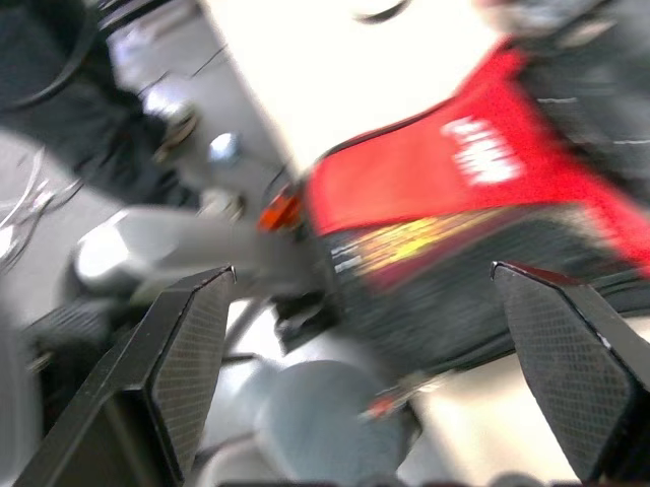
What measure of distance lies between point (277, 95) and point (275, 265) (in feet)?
1.058

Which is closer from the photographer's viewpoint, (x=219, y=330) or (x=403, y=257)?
(x=219, y=330)

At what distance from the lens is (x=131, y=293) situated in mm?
376

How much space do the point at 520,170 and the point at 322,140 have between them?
4.49 inches

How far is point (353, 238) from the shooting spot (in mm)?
205

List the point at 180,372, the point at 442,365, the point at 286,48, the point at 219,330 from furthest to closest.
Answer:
the point at 286,48 > the point at 442,365 > the point at 219,330 > the point at 180,372

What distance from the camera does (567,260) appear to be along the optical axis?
176 millimetres

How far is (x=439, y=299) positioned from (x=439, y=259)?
0.064 feet

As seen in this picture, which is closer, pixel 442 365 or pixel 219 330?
pixel 219 330

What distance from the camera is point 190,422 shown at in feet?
0.240

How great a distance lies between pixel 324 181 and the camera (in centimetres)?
22.1

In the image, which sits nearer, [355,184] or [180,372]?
[180,372]

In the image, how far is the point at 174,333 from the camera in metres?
0.068

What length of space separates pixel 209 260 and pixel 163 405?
385 mm

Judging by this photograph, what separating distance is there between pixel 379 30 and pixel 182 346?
0.261m

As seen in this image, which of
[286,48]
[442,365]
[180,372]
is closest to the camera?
[180,372]

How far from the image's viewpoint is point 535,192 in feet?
0.618

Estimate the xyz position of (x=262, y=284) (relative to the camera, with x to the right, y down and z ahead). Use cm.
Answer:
(-7.0, 5.8, 53.6)

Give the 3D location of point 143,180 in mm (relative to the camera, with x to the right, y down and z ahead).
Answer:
(-445, -160, 1041)

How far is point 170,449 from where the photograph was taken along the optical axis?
2.57 inches

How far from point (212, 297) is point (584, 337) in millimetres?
73

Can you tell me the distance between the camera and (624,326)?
0.068 metres

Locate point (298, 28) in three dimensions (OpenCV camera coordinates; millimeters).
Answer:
(-12, -151, 283)
